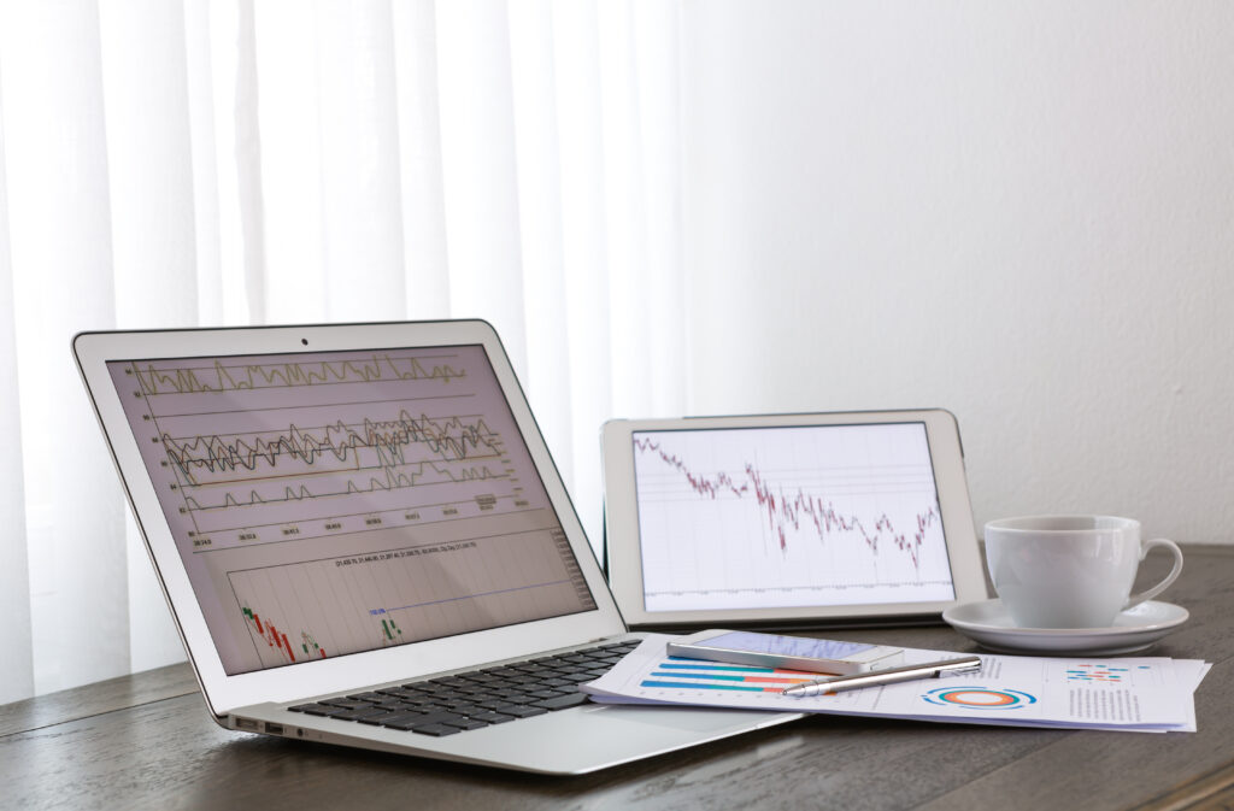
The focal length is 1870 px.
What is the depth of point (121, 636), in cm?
114.6
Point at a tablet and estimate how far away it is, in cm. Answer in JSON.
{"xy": [788, 519], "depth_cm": 116.2}
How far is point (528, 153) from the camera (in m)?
1.557
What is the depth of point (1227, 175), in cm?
140.8
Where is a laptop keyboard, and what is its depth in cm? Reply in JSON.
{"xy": [477, 694], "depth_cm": 90.6}
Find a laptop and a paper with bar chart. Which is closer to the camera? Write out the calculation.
Laptop: at (374, 544), depth: about 98.4 cm
Paper with bar chart: at (933, 698), depth: about 87.9 cm
Depths: 87.9 < 98.4
Closer: paper with bar chart
